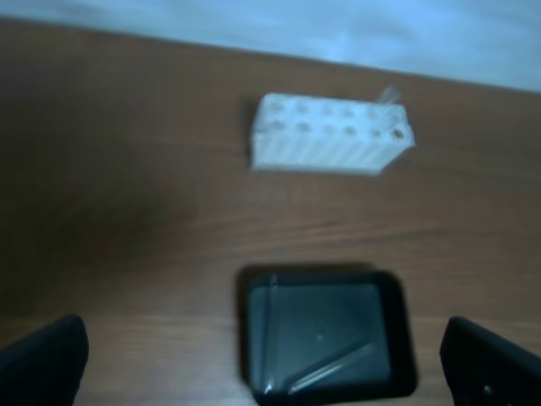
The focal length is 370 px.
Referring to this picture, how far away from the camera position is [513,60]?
0.575 m

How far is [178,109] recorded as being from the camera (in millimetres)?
489

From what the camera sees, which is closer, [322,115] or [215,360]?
[215,360]

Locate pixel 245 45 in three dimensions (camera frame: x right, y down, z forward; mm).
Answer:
(-38, -234, 542)

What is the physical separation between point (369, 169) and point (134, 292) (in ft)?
1.116

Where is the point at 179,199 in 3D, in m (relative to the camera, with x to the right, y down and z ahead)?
(-0.111, -0.005, 0.446)

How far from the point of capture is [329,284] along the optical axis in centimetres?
44.8

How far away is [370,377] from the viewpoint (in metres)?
0.419

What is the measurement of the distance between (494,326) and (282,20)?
496 mm

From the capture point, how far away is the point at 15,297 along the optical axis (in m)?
0.367

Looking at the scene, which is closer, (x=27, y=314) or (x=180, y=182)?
(x=27, y=314)

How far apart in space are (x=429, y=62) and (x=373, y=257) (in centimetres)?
33.1

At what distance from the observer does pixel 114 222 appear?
0.417 metres

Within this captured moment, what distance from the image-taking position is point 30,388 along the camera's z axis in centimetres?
7.8

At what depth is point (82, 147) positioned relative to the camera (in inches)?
17.34

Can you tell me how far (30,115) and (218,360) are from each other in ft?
1.207

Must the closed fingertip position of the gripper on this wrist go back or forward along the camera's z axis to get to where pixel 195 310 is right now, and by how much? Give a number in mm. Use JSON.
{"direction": "forward", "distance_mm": 307}

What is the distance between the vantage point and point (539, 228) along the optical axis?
0.558 meters

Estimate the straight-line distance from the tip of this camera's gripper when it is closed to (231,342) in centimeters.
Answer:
32.8

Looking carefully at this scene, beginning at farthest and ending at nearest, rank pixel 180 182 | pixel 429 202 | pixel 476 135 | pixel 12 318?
pixel 476 135 → pixel 429 202 → pixel 180 182 → pixel 12 318

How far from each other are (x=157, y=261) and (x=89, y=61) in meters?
0.290

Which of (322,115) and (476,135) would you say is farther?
(476,135)

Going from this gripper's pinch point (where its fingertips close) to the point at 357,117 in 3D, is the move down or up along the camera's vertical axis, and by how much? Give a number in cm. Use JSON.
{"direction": "up", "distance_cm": 13.7}

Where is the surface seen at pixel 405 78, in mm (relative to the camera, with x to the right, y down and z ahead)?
(222, -206, 607)

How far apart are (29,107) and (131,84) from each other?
12.6cm

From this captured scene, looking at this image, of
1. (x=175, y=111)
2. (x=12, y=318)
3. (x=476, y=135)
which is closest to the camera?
(x=12, y=318)

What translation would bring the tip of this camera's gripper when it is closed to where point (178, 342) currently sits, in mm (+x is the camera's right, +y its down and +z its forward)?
(-96, 113, 292)
